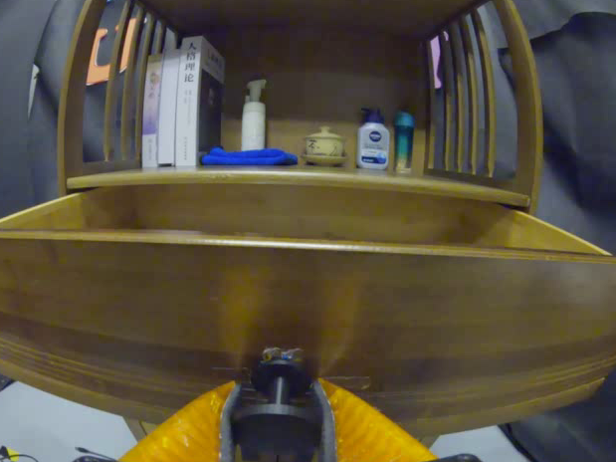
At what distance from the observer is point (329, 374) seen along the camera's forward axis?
0.14 m

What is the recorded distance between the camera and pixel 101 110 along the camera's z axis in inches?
32.71

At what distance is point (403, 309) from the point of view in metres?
0.14

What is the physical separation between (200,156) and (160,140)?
7.7 cm

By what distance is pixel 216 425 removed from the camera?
0.09 meters

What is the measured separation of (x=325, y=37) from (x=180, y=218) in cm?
54.1

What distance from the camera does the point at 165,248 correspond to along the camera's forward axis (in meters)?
0.12

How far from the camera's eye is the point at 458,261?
131mm

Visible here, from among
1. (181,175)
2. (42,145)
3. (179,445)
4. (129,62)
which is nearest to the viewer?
(179,445)

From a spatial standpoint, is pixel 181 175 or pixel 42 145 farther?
pixel 42 145

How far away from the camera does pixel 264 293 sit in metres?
0.13

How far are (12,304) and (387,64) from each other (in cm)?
74.4

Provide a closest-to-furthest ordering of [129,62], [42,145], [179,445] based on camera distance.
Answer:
[179,445]
[129,62]
[42,145]

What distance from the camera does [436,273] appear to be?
0.13 meters

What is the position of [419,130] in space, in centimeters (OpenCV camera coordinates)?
(24.0, -24.9, 62.7)

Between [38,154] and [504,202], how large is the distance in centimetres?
137.6

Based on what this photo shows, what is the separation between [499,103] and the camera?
853 mm

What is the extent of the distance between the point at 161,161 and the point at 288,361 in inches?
18.52

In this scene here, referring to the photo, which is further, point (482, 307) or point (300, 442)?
point (482, 307)

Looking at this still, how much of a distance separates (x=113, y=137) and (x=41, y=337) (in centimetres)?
38.0

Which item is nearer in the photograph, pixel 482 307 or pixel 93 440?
pixel 482 307

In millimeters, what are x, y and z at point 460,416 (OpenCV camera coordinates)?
(105, 136, 158)

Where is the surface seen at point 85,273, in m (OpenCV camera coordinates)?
(-0.105, 0.020, 0.123)
